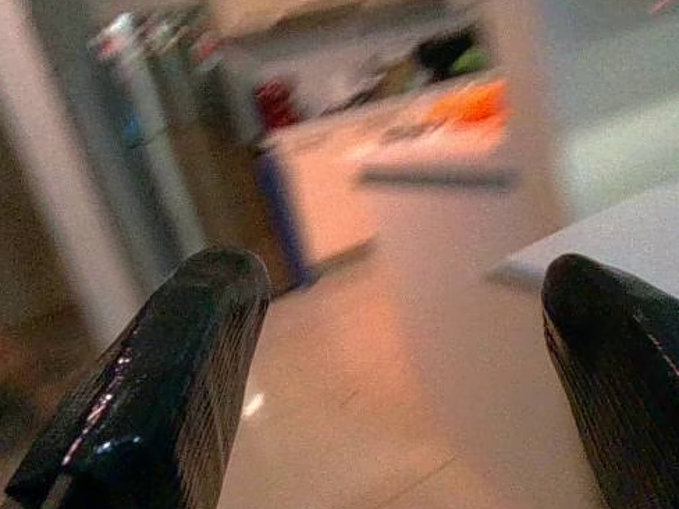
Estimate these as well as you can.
Between the counter at (466, 130) and the spot at pixel (252, 335), the greater distance from the camera belongs to the counter at (466, 130).
The spot at pixel (629, 280) lies at roughly 83 millimeters from the camera.
The spot at pixel (402, 148) is more remote from the camera than the spot at pixel (600, 284) by 955 millimeters.
From where the picture was taken, the spot at pixel (568, 295) is about 92 millimeters away.
Along the camera's viewing axis, the spot at pixel (201, 369) is 68 millimeters out.
The estimated distance from the counter at (466, 130) to the spot at pixel (402, 148) is 120 millimeters.
From where the picture was taken, the spot at pixel (662, 321) is about 71 millimeters away.
